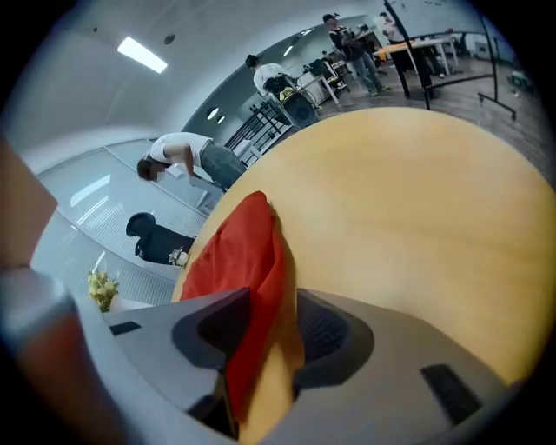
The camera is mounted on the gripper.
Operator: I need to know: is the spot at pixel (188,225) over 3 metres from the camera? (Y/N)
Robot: N
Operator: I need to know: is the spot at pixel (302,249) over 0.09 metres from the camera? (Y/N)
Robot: Y
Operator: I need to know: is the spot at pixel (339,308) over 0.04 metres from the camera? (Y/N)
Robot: Y
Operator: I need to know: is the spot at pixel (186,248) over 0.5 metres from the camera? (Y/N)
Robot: Y
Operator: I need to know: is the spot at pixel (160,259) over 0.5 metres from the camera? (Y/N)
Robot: Y
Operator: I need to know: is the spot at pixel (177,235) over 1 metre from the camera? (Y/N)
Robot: N
